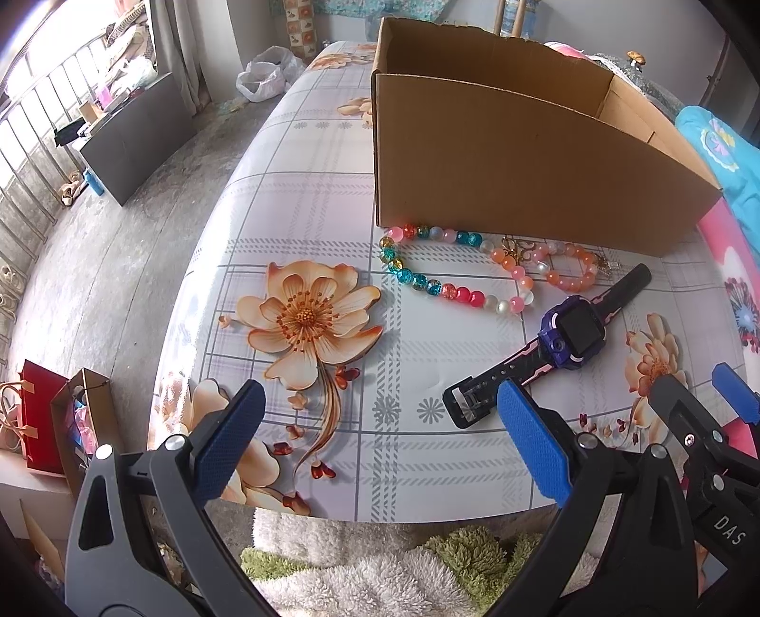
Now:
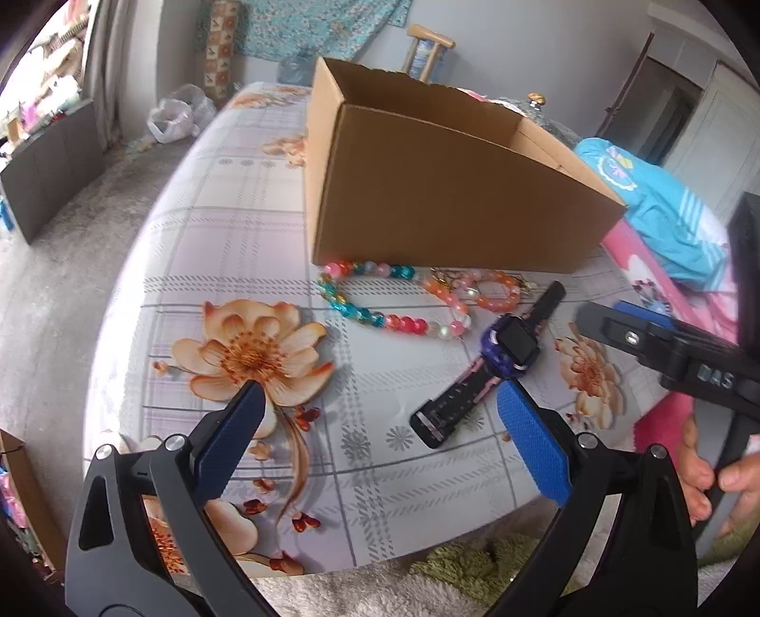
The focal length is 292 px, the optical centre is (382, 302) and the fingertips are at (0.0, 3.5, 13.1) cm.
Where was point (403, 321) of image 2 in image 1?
[459, 291]
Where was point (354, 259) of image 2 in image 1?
[418, 223]
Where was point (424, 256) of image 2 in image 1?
[494, 223]
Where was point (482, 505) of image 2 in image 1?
[495, 495]
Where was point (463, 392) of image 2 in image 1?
[508, 375]
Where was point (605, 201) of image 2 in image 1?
[699, 182]
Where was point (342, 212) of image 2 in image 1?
[398, 179]
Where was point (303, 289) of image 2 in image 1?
[365, 252]
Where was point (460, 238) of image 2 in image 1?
[530, 207]
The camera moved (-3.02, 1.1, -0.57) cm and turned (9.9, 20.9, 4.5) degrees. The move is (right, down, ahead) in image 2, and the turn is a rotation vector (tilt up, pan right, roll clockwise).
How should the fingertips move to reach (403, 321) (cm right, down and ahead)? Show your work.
Match in image 1: (459, 291)
Lens distortion: small
Corrected for the turn = (459, 291) rotated by (-9.9, -20.9, -4.5) degrees = (352, 340)
Shift in x = 352 - 403 = -51 px
Pixels from centre = 352 - 382 = -30 px
Depth = (focal length * move right - pixels from centre * move ahead) / shift = (292 * (-3.02) - (-30) * (-0.57)) / (-51) = (-881.84 - 17.1) / (-51) = -898.94 / (-51) = 17.6 cm
Right of the camera = (x - centre x) * depth / focal length = (403 - 382) * 17.6 / 292 = 1.3 cm
Down from the camera = (y - centre y) * depth / focal length = (321 - 302) * 17.6 / 292 = 1.1 cm
Offset = (right, down, depth) - fingertips = (1.3, 1.1, 17.6) - (0.0, 3.5, 13.1) = (1.3, -2.4, 4.5) cm
Between the fingers? no
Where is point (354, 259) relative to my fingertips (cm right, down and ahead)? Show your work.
Match in image 1: (418, 223)
Lens distortion: small
Corrected for the turn = (418, 223) rotated by (-9.9, -20.9, -4.5) degrees = (306, 276)
Shift in x = 306 - 354 = -48 px
Pixels from centre = 306 - 382 = -76 px
Depth = (focal length * move right - pixels from centre * move ahead) / shift = (292 * (-3.02) - (-76) * (-0.57)) / (-48) = (-881.84 - 43.32) / (-48) = -925.16 / (-48) = 19.3 cm
Right of the camera = (x - centre x) * depth / focal length = (354 - 382) * 19.3 / 292 = -1.9 cm
Down from the camera = (y - centre y) * depth / focal length = (259 - 302) * 19.3 / 292 = -2.8 cm
Offset = (right, down, depth) - fingertips = (-1.9, -2.8, 19.3) - (0.0, 3.5, 13.1) = (-1.9, -6.3, 6.2) cm
Between the fingers? no
